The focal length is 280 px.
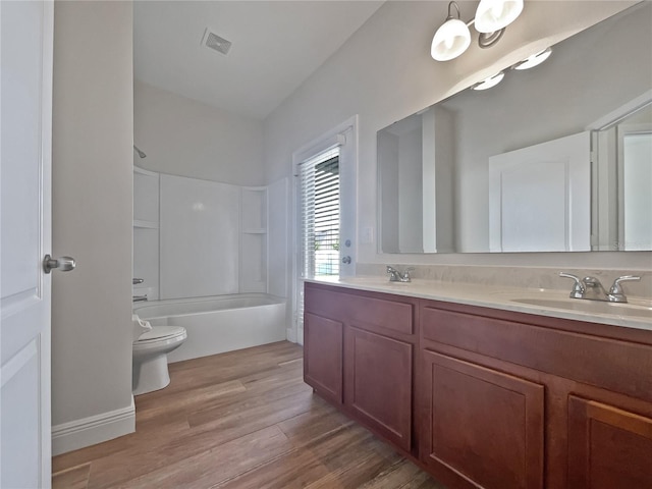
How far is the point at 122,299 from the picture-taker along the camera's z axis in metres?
1.51

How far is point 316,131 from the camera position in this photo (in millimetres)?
2740

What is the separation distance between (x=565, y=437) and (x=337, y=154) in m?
2.23

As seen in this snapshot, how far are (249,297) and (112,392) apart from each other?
6.84 feet

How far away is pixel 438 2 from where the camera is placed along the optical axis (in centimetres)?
167

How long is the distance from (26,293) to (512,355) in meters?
1.35

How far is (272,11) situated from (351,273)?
2.05m

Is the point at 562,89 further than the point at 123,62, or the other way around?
the point at 123,62

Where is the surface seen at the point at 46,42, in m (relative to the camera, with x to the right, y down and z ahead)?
(-0.85, -0.61, 0.86)

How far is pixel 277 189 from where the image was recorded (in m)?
3.38

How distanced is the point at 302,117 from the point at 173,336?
2.36 m

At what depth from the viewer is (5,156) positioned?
0.59 meters

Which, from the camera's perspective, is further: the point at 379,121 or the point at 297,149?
the point at 297,149

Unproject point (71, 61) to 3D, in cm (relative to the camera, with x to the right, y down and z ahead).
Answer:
(-126, -91, 140)

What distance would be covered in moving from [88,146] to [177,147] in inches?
75.7

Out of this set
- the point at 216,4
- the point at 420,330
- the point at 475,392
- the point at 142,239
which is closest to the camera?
the point at 475,392

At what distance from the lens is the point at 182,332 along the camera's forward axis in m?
2.13

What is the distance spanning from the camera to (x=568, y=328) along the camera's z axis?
77cm

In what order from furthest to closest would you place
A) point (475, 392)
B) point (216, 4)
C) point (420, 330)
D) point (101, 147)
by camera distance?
point (216, 4) > point (101, 147) > point (420, 330) > point (475, 392)

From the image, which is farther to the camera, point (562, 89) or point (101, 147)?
point (101, 147)

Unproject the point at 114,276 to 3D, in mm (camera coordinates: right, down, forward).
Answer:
(-1116, 169, 1489)

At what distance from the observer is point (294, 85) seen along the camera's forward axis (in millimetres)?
2984

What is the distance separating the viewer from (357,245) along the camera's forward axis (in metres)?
2.25
